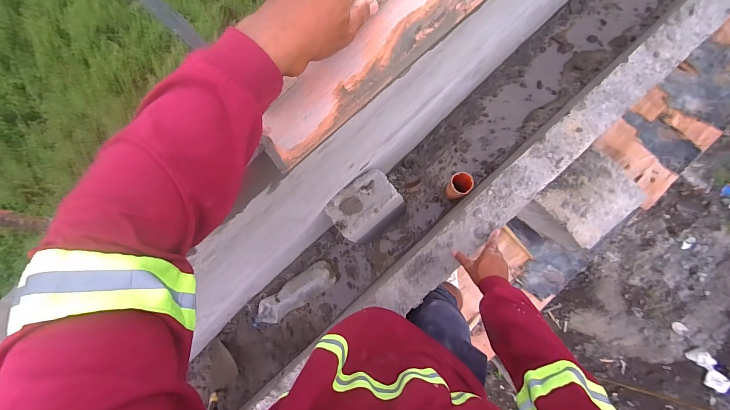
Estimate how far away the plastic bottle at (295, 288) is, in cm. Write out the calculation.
Edge pixels: (254, 322), (332, 269)
Real span ≈ 31.2 cm
Span in the image = √((332 - 254)² + (322 - 269)²) = 94 px
Focal length ≈ 320 px
Distance = focal length × real span / span in the image = 320 × 31.2 / 94 = 106.2 cm
